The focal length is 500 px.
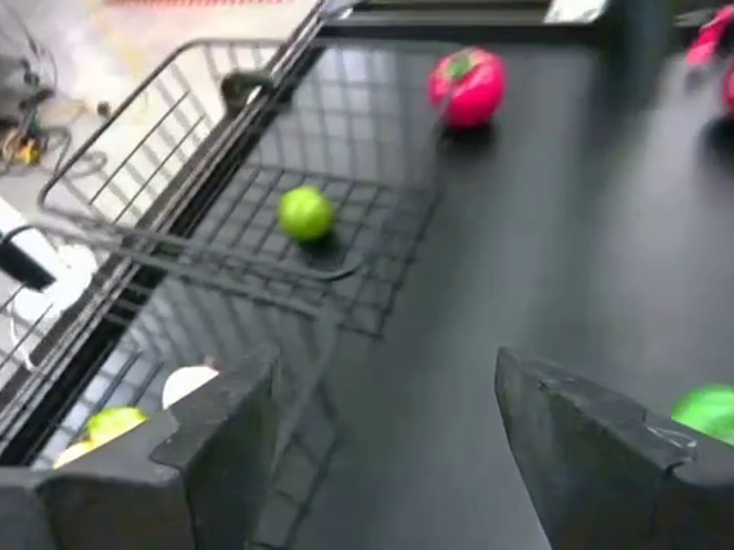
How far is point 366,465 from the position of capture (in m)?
0.33

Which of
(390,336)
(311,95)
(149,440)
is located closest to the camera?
(149,440)

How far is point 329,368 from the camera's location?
1.230 ft

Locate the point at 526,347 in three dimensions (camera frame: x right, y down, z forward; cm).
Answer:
(11.2, 5.1, 35.4)

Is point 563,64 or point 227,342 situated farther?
point 563,64

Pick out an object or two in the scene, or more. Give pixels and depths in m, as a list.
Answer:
- green lime (305, 213): 0.420 m

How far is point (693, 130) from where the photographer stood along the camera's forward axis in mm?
438

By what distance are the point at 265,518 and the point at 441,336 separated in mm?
175

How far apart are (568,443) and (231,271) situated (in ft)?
1.34

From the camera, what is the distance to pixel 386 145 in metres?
0.51

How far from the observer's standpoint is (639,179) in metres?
0.42

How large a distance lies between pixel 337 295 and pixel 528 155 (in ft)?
0.72

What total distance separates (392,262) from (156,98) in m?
2.56

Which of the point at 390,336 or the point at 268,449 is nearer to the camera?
the point at 268,449

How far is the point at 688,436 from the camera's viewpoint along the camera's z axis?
0.07 meters

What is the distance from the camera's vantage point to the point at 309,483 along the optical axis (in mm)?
327

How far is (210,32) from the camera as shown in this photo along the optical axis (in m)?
2.85

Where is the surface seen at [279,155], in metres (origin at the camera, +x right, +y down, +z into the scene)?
(-0.096, -0.131, 0.538)
